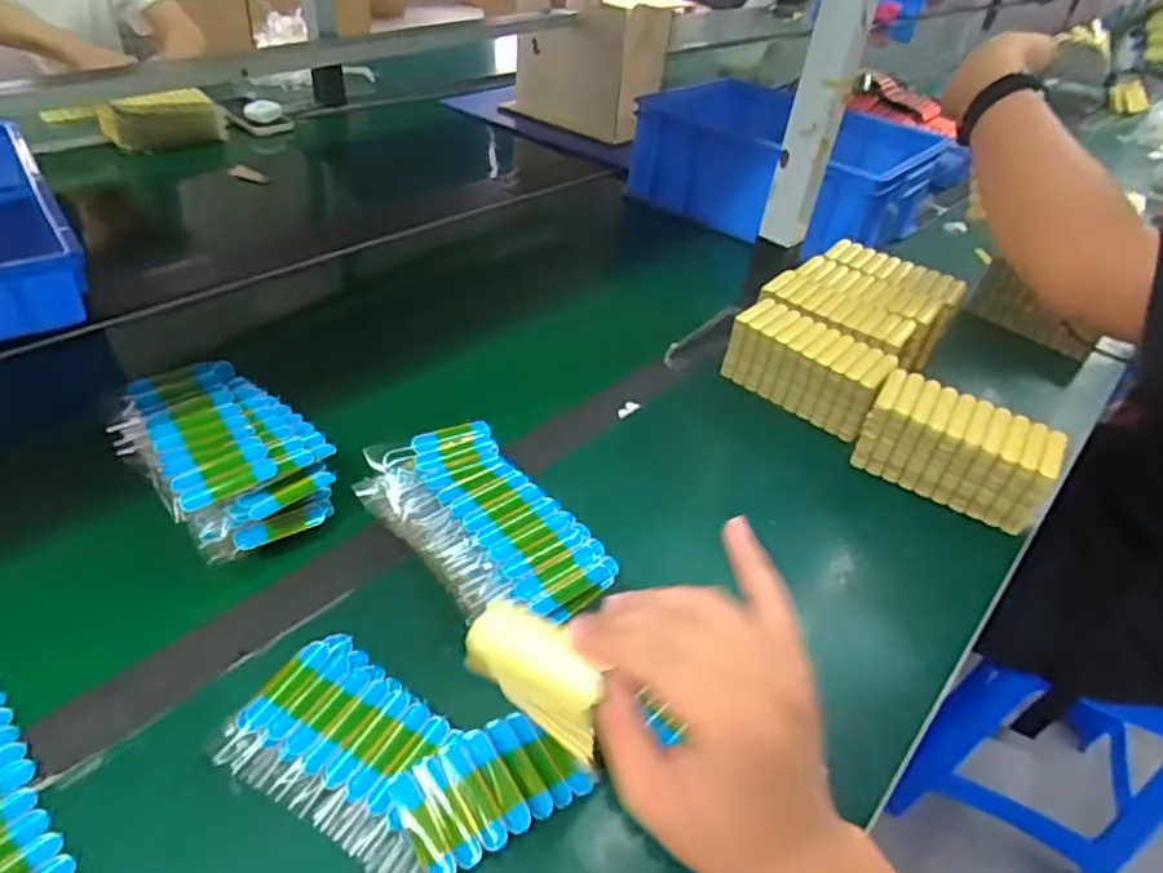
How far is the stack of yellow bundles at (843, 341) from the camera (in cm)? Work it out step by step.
Edges: (881, 251), (795, 415)
Real size ≈ 20.3 cm
Size in the image = sqrt((881 - 795)^2 + (415 - 251)^2) = 185 px
Focal length ≈ 720 px
Depth = focal length * real size / size in the image = 720 * 20.3 / 185 = 79.0 cm
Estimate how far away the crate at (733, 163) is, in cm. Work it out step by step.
Edges: (639, 100), (945, 187)
Real size ≈ 48.8 cm
Size in the image = sqrt((945 - 639)^2 + (187 - 100)^2) = 318 px
Depth = focal length * real size / size in the image = 720 * 48.8 / 318 = 110.5 cm
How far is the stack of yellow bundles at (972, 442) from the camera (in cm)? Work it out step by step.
Edges: (867, 415), (1052, 494)
Real size ≈ 18.4 cm
Size in the image = sqrt((1052 - 867)^2 + (494 - 415)^2) = 201 px
Depth = focal length * real size / size in the image = 720 * 18.4 / 201 = 65.9 cm
